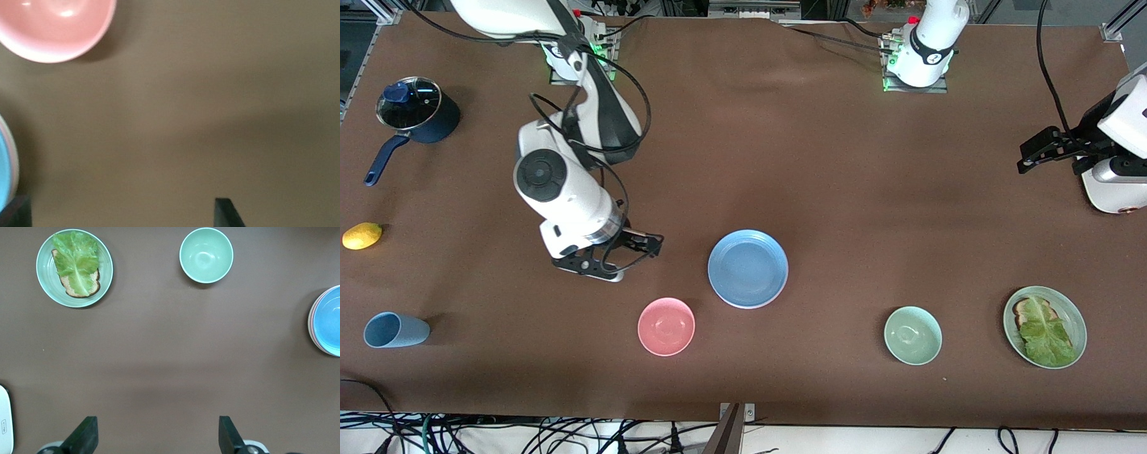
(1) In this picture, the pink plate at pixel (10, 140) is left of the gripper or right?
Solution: Left.
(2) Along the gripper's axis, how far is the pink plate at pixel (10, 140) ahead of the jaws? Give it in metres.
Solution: 0.185 m.
